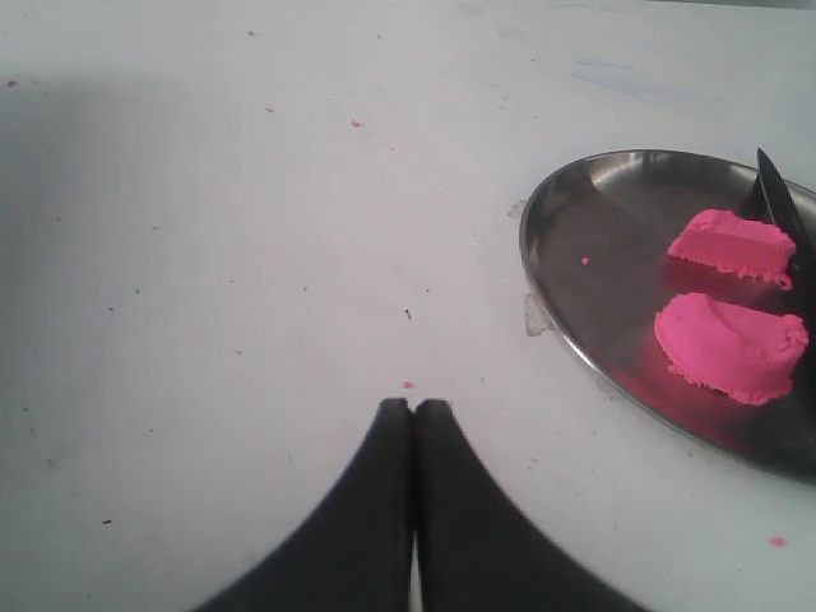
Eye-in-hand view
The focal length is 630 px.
Is the pink dough located at (741,351) more than 2 cm in width? Yep.
closest to cam between the plate and the pink dough located at (741,351)? The pink dough.
